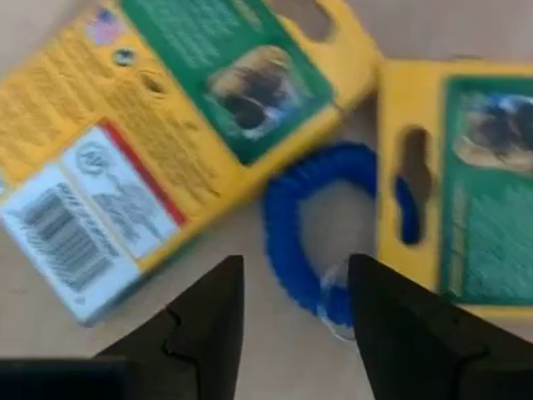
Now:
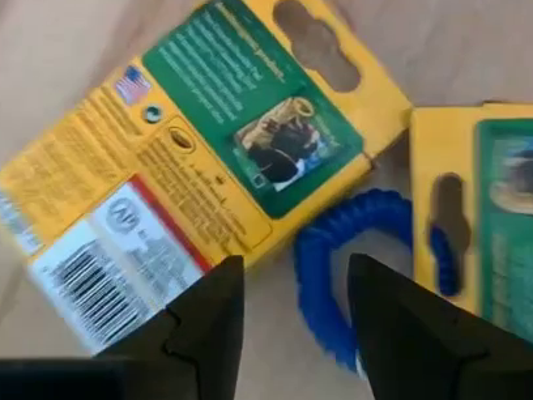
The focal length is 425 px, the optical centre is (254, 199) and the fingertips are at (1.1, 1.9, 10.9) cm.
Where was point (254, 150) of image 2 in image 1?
[226, 98]
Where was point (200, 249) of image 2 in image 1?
[169, 193]
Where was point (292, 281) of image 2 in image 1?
[259, 227]
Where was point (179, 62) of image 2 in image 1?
[153, 4]
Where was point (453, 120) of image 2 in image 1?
[423, 75]
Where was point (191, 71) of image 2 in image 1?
[164, 14]
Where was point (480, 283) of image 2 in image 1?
[439, 233]
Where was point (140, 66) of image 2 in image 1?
[112, 6]
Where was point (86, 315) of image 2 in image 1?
[53, 256]
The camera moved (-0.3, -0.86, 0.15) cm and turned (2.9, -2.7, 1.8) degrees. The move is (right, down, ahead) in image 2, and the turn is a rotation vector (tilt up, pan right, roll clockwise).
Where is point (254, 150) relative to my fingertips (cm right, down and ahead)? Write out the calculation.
Match in image 1: (226, 98)
Lens distortion: small
Without the rotation = (226, 98) rotated by (-2.9, 2.7, -1.8) degrees = (243, 121)
Disparity in y = 121 - 150 = -29 px
Pixels from centre = 121 - 199 = -78 px
Depth = (focal length * move down - pixels from centre * move ahead) / disparity = (425 * (-0.86) - (-78) * 0.15) / (-29) = (-365.5 - (-11.7)) / (-29) = -353.8 / (-29) = 12.2 cm
Right of the camera = (x - centre x) * depth / focal length = (254 - 254) * 12.2 / 425 = 0.0 cm
Down from the camera = (y - centre y) * depth / focal length = (150 - 199) * 12.2 / 425 = -1.4 cm
Offset = (right, down, depth) - fingertips = (0.0, -1.4, 12.2) - (1.1, 1.9, 10.9) = (-1.1, -3.3, 1.3) cm
If I closed now, would that point be between the fingertips? no
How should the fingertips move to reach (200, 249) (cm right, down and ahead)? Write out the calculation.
Match in image 1: (169, 193)
Lens distortion: small
Without the rotation = (169, 193) rotated by (-2.9, 2.7, -1.8) degrees = (190, 217)
Disparity in y = 217 - 249 = -32 px
Pixels from centre = 217 - 199 = 18 px
Depth = (focal length * move down - pixels from centre * move ahead) / disparity = (425 * (-0.86) - 18 * 0.15) / (-32) = (-365.5 - 2.7) / (-32) = -368.2 / (-32) = 11.5 cm
Right of the camera = (x - centre x) * depth / focal length = (200 - 254) * 11.5 / 425 = -1.5 cm
Down from the camera = (y - centre y) * depth / focal length = (249 - 199) * 11.5 / 425 = 1.4 cm
Offset = (right, down, depth) - fingertips = (-1.5, 1.4, 11.5) - (1.1, 1.9, 10.9) = (-2.6, -0.5, 0.6) cm
If I closed now, would that point be between the fingertips? maybe
